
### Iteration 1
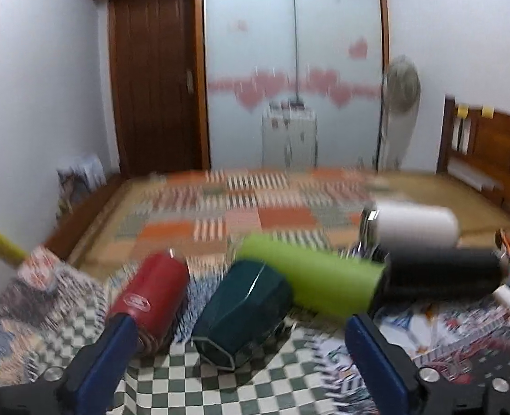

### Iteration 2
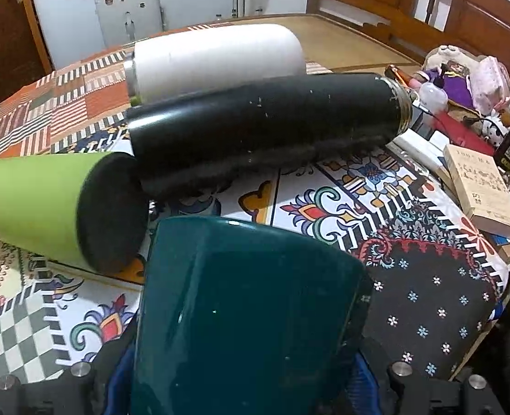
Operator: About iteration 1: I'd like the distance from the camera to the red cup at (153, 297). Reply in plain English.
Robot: The estimated depth of the red cup at (153, 297) from the camera is 23.8 cm.
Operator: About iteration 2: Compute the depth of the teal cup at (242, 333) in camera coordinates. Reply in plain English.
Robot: The teal cup at (242, 333) is at a depth of 5.9 cm.

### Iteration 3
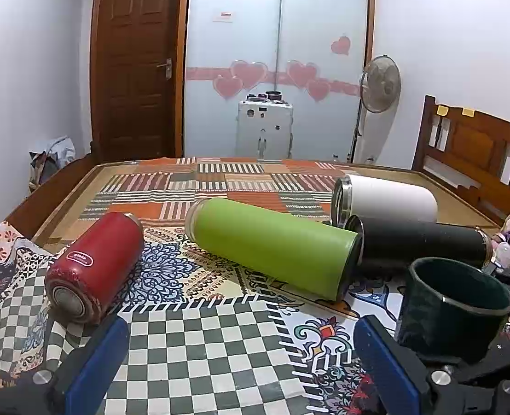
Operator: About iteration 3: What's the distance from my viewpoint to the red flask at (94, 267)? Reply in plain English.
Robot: The depth of the red flask at (94, 267) is 19.1 cm.
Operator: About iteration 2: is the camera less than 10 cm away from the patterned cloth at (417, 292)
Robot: No.
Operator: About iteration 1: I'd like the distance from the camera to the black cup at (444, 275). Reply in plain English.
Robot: The estimated depth of the black cup at (444, 275) from the camera is 26.1 cm.
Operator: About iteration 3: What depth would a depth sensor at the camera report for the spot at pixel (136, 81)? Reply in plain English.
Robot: As far as I can tell, the spot at pixel (136, 81) is 233.5 cm from the camera.
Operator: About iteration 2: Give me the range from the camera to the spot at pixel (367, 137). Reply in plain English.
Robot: Seen from the camera, the spot at pixel (367, 137) lies at a depth of 19.1 cm.
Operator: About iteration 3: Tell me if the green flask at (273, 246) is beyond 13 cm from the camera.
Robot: Yes.
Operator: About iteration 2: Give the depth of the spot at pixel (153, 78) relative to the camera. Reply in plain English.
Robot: The spot at pixel (153, 78) has a depth from the camera of 17.4 cm.
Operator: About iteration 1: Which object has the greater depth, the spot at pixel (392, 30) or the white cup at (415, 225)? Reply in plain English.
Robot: Comparing the white cup at (415, 225) and the spot at pixel (392, 30), the more distant object is the spot at pixel (392, 30).
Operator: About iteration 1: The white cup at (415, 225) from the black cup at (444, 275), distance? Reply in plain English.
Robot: Measured in 3D, the distance from the white cup at (415, 225) to the black cup at (444, 275) is 8.1 cm.
